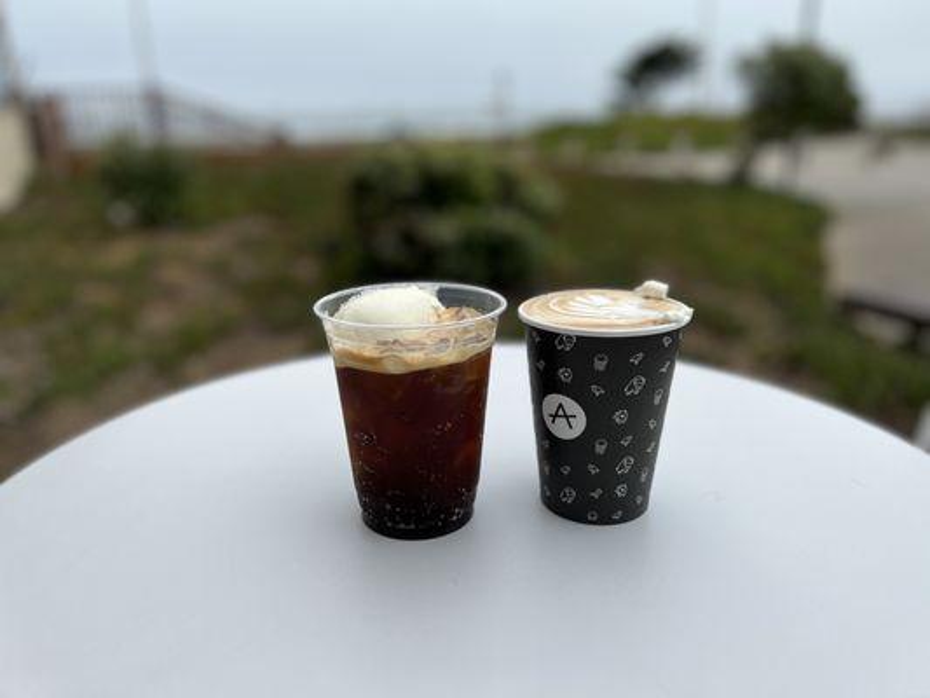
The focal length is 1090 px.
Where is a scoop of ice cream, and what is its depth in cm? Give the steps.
Pixel: (393, 306)
Opposite edges: (334, 314), (442, 304)
Size in pixels = √((442 - 334)² + (314 - 304)²) = 108 px
True size ≈ 5.4 cm
Distance = focal length × true size / size in pixels = 1090 × 5.4 / 108 = 54.5 cm
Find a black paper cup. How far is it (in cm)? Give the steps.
Pixel: (599, 417)
Opposite edges: (592, 522), (604, 335)
Size in pixels = √((604 - 592)² + (522 - 335)²) = 187 px
True size ≈ 9.5 cm
Distance = focal length × true size / size in pixels = 1090 × 9.5 / 187 = 55.4 cm
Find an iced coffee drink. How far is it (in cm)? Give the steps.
Pixel: (412, 398)
Opposite edges: (409, 285), (417, 538)
Size in pixels = √((417 - 409)² + (538 - 285)²) = 253 px
True size ≈ 12.6 cm
Distance = focal length × true size / size in pixels = 1090 × 12.6 / 253 = 54.3 cm
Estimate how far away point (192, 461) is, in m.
0.653
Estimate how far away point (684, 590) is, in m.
0.522
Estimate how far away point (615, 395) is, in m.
0.543
